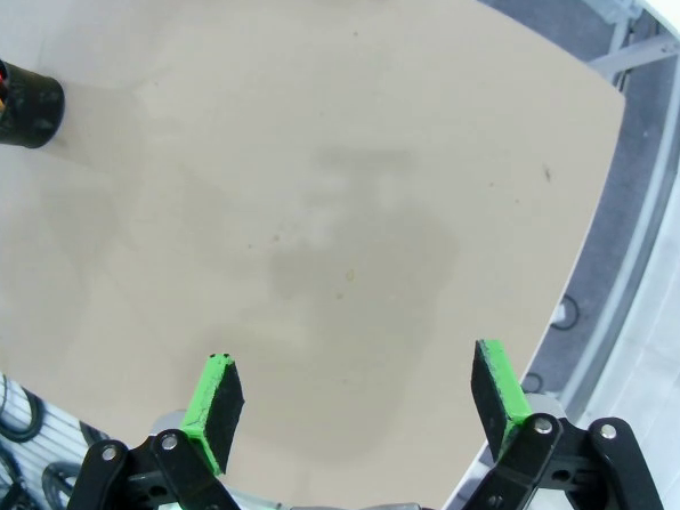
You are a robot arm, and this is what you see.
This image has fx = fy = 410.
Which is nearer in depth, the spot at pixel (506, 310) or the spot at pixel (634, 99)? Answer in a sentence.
Of the spot at pixel (506, 310) and the spot at pixel (634, 99), the camera is closer to the spot at pixel (506, 310).
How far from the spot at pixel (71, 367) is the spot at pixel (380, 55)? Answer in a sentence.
From the spot at pixel (380, 55) to the spot at pixel (71, 367) it is 47.1cm.
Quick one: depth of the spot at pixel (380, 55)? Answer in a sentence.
Looking through the camera, the spot at pixel (380, 55) is about 36.3cm away.
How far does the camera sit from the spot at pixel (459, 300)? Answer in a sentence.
The spot at pixel (459, 300) lies at roughly 40.5cm from the camera.
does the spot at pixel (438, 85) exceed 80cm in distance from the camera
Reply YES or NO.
NO
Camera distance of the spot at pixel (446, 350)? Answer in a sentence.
The estimated depth of the spot at pixel (446, 350) from the camera is 41.4cm.
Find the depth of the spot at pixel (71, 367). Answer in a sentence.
In camera coordinates, the spot at pixel (71, 367) has a depth of 39.1cm.
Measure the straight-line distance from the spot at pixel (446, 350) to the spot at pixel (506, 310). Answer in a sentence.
A straight line from the spot at pixel (446, 350) to the spot at pixel (506, 310) would be 7.6cm long.
